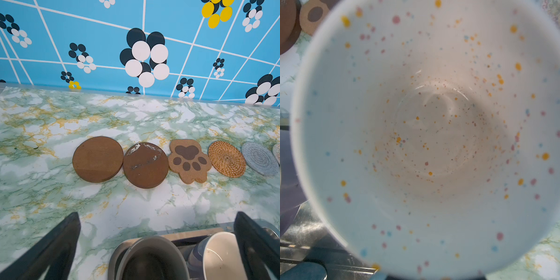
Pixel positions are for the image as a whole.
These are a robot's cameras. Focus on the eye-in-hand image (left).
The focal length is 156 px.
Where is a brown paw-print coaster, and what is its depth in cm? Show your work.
Position in the image: (189, 160)
Endpoints: (190, 139), (190, 183)
Size in the image = 183 - 139 = 44 px
True size ≈ 12.0 cm
Depth = focal length × true size / size in the image = 156 × 12.0 / 44 = 42.5 cm
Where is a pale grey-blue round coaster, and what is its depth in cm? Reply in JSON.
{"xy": [259, 158], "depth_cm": 45.3}
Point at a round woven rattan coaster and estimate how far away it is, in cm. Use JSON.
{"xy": [226, 158], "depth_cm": 43.2}
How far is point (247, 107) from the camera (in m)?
0.618
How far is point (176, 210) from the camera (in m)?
0.329
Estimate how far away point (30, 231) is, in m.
0.264
